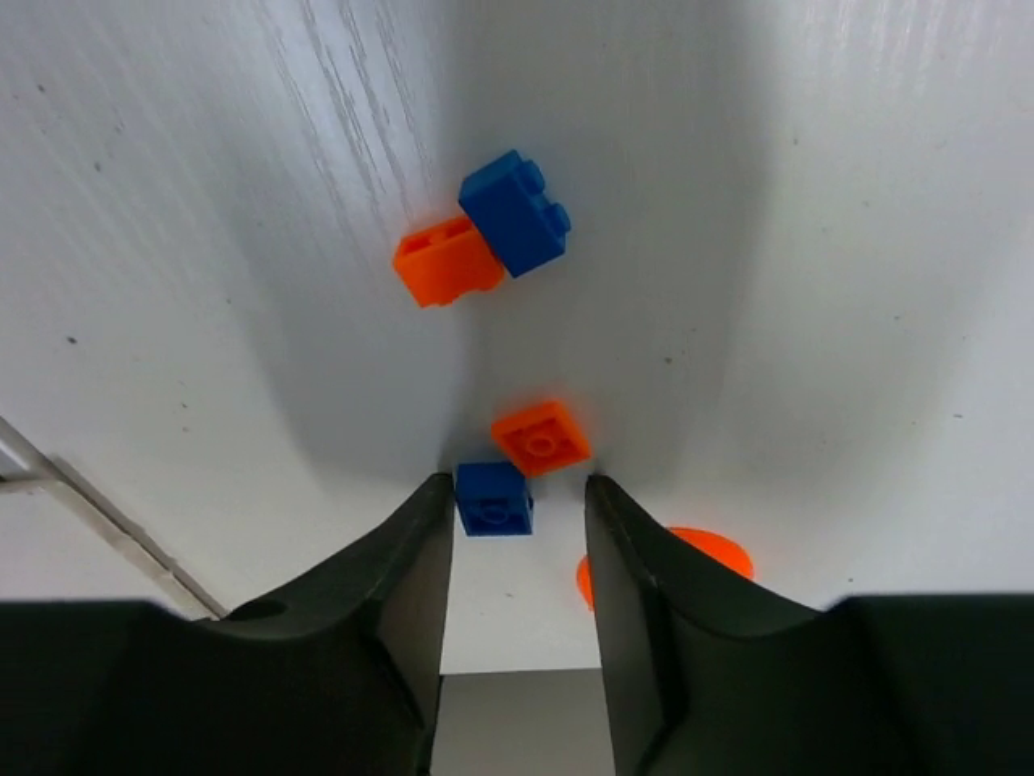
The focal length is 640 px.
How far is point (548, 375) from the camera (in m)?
0.125
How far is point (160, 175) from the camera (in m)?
0.100
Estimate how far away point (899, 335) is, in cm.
11.4
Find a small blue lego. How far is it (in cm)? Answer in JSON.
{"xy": [493, 500], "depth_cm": 14.1}
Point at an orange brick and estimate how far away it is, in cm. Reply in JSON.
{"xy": [443, 262], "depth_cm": 10.1}
